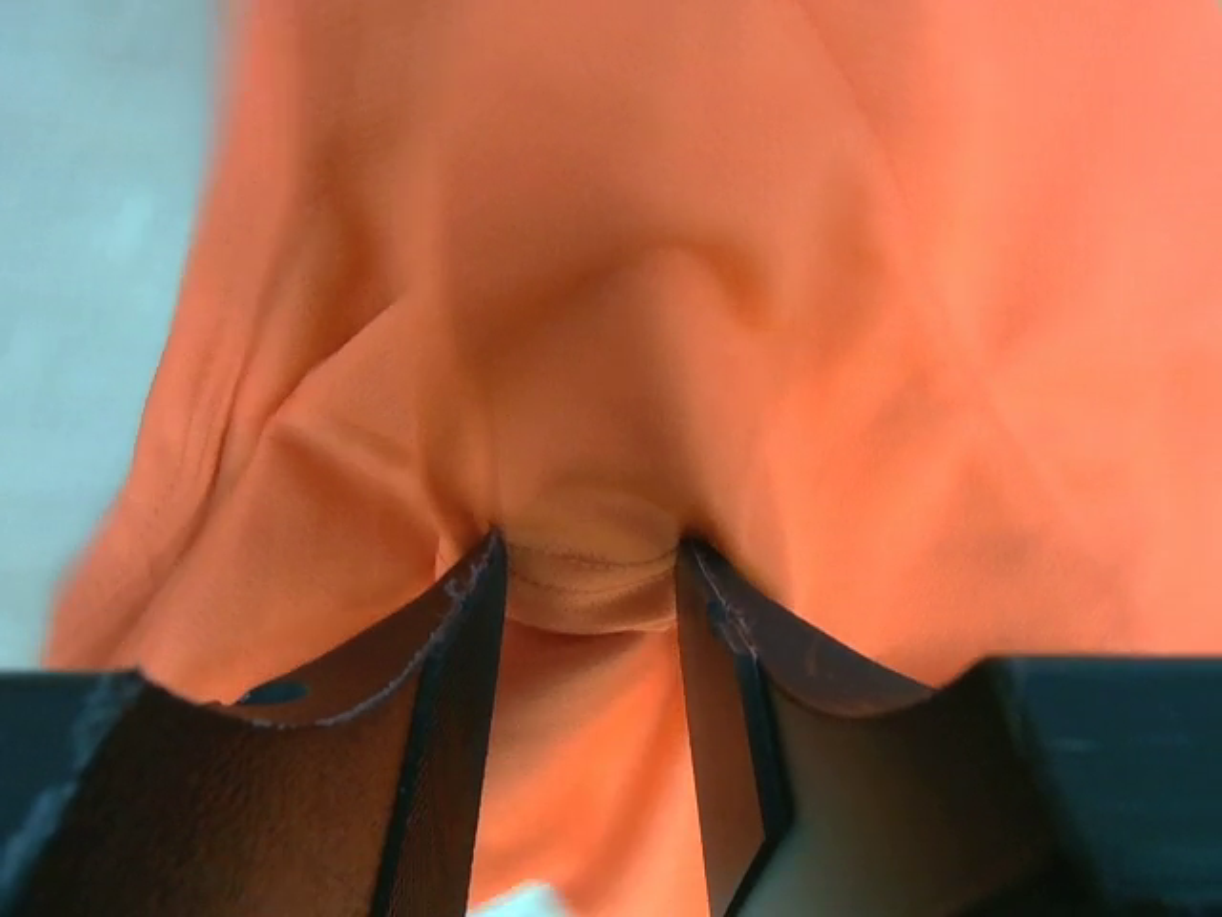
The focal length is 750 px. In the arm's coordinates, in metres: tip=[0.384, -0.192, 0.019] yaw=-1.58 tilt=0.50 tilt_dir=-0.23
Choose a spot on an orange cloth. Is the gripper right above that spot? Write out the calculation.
Orange cloth: pixel (837, 287)
Spot straight below the gripper: (595, 554)
Gap right in the picture ≈ 0.045 m
Gap up in the picture ≈ 0.051 m
Picture right, in the arm's axes = (cos(yaw), sin(yaw)) = (cos(-1.58), sin(-1.58)) = (-0.009, -1.000)
Picture up, in the arm's axes = (-sin(yaw), cos(yaw)) = (1.000, -0.009)
Move = gap right × picture right + gap up × picture up = 0.045 × (-0.009, -1.000) + 0.051 × (1.000, -0.009) = (0.051, -0.045) m
Goal = tip + move = (0.384, -0.192) + (0.051, -0.045) = (0.435, -0.237) m
Distance to move = √(0.051² + (-0.045)²) = 0.068 m
Lined up (within 0.02 m)? 0.068 ≥ 0.02, so no
